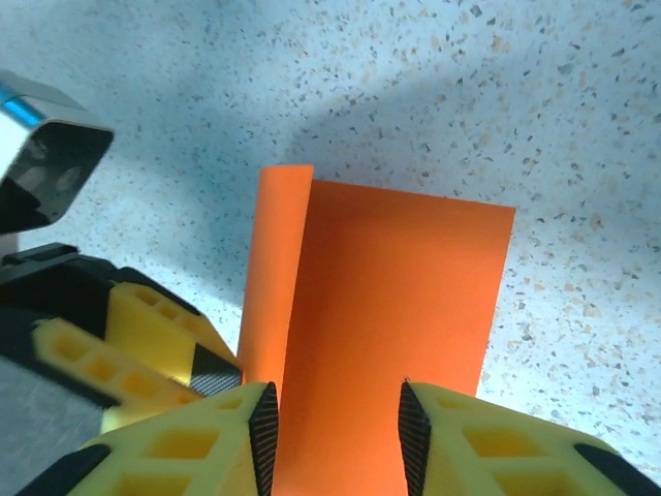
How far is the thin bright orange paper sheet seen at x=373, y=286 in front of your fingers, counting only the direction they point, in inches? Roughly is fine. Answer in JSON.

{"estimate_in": 3}

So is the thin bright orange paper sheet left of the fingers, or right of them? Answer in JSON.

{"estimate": "right"}

